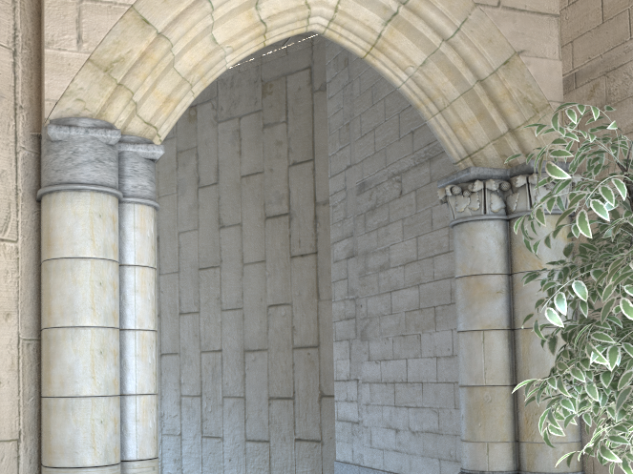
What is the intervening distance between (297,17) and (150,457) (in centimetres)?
182

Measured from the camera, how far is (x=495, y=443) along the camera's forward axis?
3458mm

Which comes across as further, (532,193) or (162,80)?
(532,193)

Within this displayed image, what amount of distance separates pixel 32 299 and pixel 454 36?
197cm

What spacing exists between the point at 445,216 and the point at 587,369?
2395mm

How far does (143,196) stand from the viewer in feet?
10.1

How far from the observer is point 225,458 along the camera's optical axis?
21.0ft

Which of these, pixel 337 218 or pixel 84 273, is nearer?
pixel 84 273

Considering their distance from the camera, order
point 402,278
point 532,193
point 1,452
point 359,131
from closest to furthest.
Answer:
point 1,452
point 532,193
point 402,278
point 359,131

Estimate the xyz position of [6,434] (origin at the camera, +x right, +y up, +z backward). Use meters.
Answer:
(-1.04, -0.66, -2.72)

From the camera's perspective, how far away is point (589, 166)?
2762mm

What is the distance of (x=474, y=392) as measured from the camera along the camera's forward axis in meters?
3.52

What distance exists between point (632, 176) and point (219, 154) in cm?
472

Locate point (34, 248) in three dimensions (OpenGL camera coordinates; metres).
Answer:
(-1.00, -0.04, -2.95)

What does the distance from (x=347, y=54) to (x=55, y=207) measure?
3407 millimetres

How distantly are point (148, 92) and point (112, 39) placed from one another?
0.75ft

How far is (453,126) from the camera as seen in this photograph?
3.69m

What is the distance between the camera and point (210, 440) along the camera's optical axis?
6535mm

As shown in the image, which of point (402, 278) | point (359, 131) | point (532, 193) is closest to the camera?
point (532, 193)

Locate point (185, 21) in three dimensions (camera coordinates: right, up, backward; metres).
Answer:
(-0.48, 0.78, -3.13)

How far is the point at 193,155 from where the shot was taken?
23.0 ft

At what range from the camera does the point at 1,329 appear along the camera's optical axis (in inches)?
109
